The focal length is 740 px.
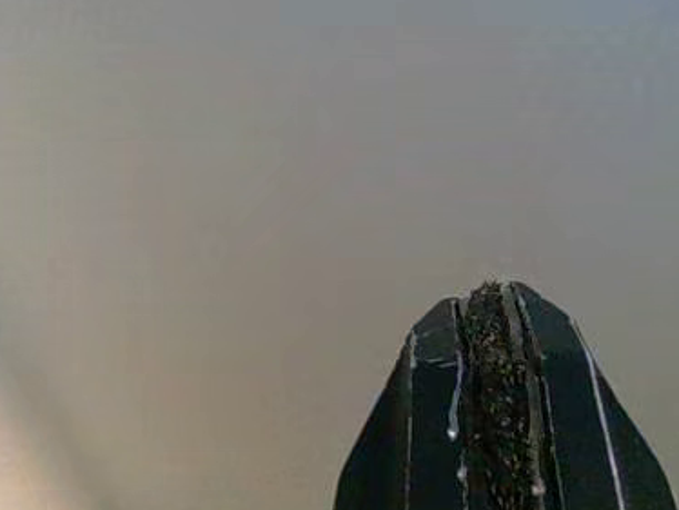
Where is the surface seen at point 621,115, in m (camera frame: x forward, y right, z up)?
(0.373, 0.146, 0.072)

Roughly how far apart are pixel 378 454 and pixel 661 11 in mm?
324

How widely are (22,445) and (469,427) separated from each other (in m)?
0.81

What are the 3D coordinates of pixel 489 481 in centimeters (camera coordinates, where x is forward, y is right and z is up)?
(6.9, 1.4, -2.1)

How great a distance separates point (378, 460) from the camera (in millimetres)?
77

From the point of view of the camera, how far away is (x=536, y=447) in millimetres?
72

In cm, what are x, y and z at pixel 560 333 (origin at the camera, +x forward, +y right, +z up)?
(8.7, 2.6, -0.9)

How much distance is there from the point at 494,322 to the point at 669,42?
12.08 inches

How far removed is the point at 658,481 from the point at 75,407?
0.80 meters

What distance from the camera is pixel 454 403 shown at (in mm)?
78

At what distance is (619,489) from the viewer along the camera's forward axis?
2.69 inches

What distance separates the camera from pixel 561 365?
0.270ft

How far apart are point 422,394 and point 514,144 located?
34.5 cm

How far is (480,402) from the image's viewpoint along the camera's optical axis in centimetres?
7.8

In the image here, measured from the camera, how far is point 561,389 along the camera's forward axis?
79mm

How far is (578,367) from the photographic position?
0.08 m

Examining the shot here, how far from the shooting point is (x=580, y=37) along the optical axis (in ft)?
1.16
